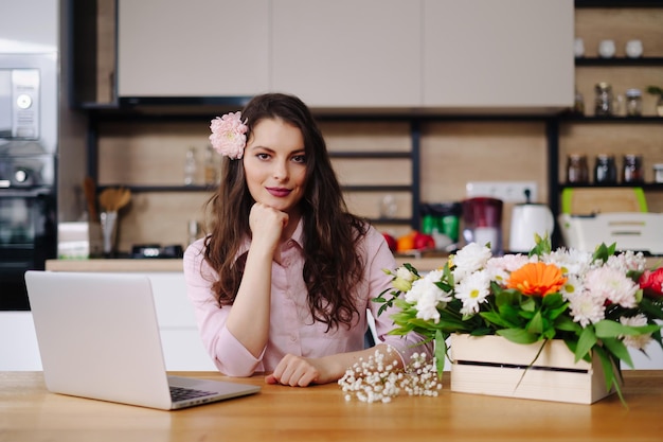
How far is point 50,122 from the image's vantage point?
3.34 metres

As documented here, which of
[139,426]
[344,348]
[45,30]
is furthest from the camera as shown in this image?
[45,30]

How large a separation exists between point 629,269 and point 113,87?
9.72 feet

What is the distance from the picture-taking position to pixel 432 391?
4.09 feet

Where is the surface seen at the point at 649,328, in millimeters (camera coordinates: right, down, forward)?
(436, 146, 1096)

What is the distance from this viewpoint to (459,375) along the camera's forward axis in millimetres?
1258

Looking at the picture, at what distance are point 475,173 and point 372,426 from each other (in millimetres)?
2904

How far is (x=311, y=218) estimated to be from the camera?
1.85m

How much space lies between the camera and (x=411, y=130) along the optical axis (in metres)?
3.79

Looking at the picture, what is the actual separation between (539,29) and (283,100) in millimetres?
2007

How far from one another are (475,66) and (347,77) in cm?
55

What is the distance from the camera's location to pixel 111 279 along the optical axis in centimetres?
110

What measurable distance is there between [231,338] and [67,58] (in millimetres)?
2362

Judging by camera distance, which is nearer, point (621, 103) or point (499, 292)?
point (499, 292)

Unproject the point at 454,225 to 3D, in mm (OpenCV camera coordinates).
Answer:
(576, 20, 3732)

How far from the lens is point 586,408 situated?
114 centimetres

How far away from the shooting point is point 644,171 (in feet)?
12.5

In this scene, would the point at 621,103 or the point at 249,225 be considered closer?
the point at 249,225

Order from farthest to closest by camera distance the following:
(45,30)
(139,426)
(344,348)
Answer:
1. (45,30)
2. (344,348)
3. (139,426)

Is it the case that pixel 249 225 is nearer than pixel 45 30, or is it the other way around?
pixel 249 225

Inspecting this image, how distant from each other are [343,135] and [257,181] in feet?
6.88

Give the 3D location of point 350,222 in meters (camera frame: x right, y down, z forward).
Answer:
(0.04, 0.00, 1.91)

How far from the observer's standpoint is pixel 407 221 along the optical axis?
3.77 meters
